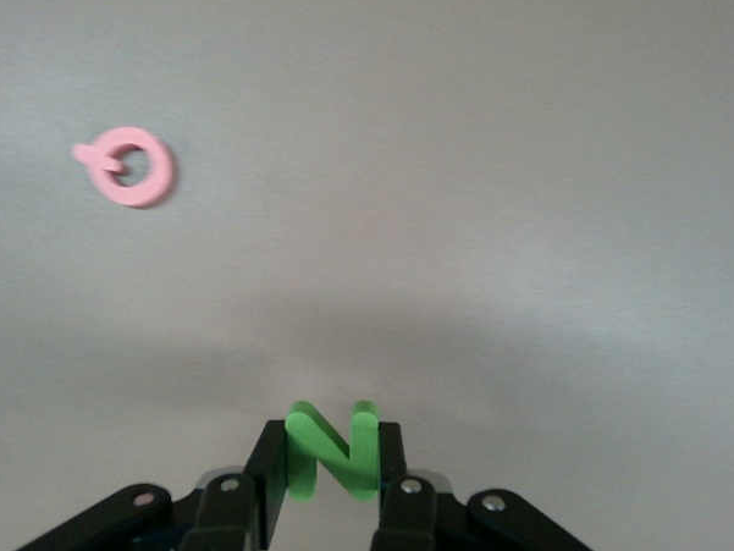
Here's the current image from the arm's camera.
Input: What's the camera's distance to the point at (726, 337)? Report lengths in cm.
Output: 25.3
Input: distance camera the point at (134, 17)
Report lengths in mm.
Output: 202
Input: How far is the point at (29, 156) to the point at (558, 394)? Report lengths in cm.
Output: 26.8
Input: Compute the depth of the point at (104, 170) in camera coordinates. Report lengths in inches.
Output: 7.8
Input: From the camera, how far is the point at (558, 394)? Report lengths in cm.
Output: 24.0
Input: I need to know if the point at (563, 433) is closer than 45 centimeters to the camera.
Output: Yes
